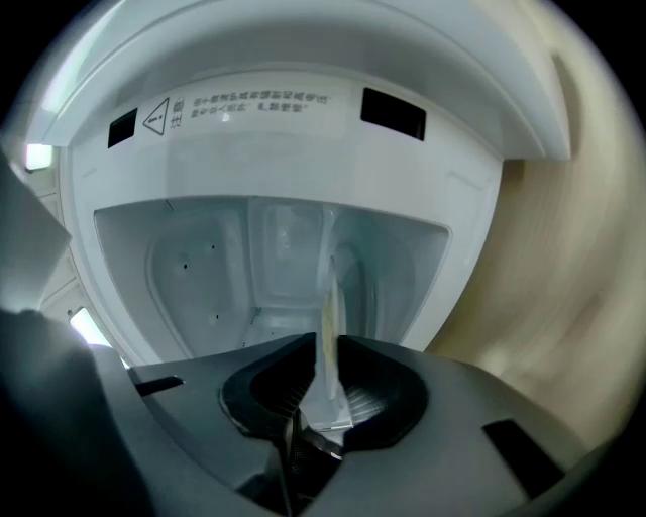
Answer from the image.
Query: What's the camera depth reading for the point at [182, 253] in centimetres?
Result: 14.5 centimetres.
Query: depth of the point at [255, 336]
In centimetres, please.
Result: 29.6 centimetres.
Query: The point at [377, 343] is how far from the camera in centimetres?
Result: 8.6 centimetres.
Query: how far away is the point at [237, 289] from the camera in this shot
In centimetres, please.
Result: 27.1 centimetres.
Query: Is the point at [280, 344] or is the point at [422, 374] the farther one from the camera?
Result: The point at [280, 344].
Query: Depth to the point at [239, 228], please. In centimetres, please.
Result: 25.9 centimetres.
